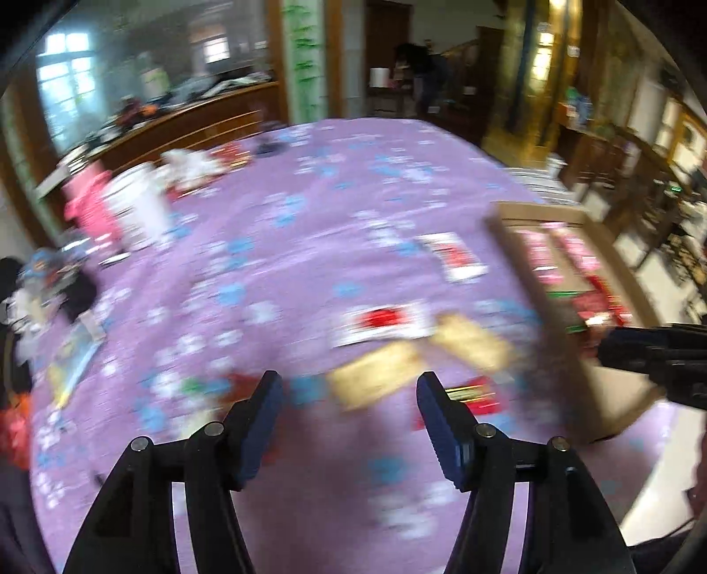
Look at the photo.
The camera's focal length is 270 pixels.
What distance separates point column 379, row 377 from the blurred gold packets at column 375, row 375? In centimetres, please. Answer in JSON.
=> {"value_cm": 0.3}
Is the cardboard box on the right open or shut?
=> The box is open, with its contents visible from above.
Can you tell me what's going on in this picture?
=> Black gripper fingers reach over a table with a purple floral cloth, where colourful packets lie scattered beside a cardboard box holding more of them.
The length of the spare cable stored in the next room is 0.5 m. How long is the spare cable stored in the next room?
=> 0.5 m
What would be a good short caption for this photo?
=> Robot gripper over packets on a table
